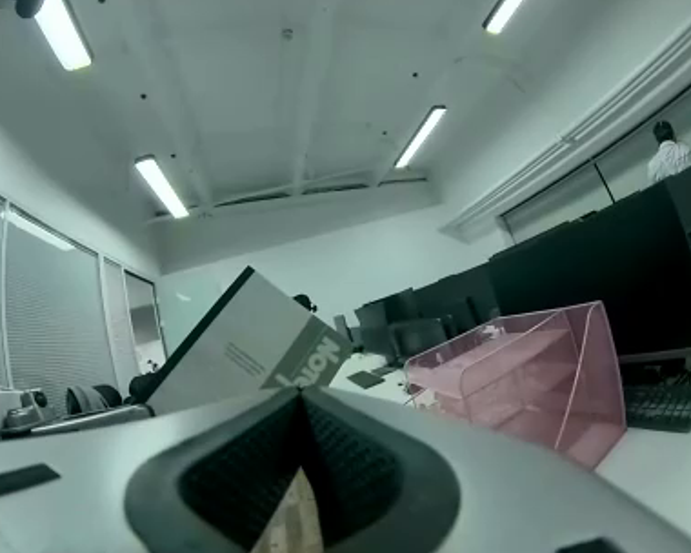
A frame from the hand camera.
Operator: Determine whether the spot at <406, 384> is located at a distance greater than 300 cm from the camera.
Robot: no
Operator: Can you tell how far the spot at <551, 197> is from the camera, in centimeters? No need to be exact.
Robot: about 315 cm
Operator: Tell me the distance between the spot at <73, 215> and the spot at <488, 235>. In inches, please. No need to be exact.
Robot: about 207 in
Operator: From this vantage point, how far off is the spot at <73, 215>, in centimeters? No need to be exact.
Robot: about 168 cm
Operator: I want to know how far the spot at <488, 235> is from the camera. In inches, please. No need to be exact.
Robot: about 164 in
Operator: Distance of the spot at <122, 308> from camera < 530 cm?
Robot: yes
